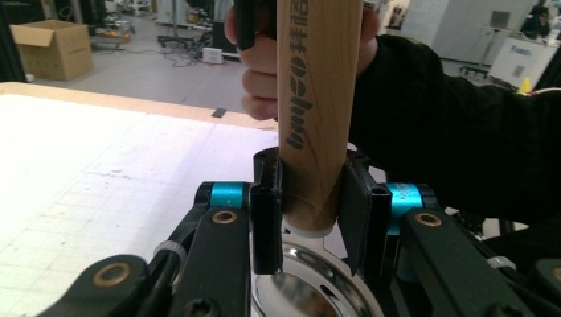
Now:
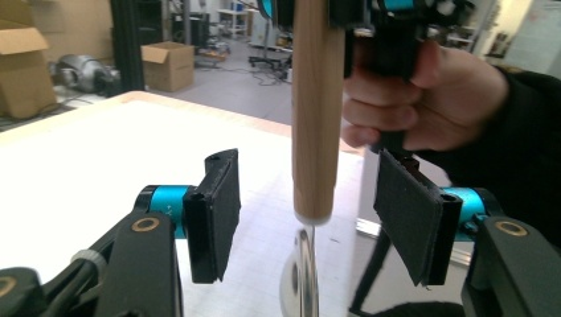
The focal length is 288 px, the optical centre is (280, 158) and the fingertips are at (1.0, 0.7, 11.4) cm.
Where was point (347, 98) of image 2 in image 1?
[246, 69]
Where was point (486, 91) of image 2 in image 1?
[365, 56]
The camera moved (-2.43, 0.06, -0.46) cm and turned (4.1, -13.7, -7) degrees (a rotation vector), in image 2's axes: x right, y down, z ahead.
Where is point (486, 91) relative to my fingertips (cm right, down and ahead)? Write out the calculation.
Match in image 1: (365, 56)
Lens distortion: small
With the camera's turn undone = (365, 56) rotated by (-4.1, 13.7, 7) degrees = (456, 85)
Disparity in x = 456 - 486 = -30 px
Pixels from centre = 456 - 280 = 176 px
Depth = (focal length · move right - pixels from centre · move ahead) / disparity = (288 · (-2.43) - 176 · (-0.46)) / (-30) = (-699.84 - (-80.96)) / (-30) = -618.88 / (-30) = 20.6 cm
Right of the camera ≈ 14.9 cm
Down from the camera ≈ -4.8 cm
From the fingertips = (right, down, depth) - fingertips = (14.9, -4.8, 20.6) - (1.0, 0.7, 11.4) = (13.9, -5.5, 9.2) cm
Between the fingers? no
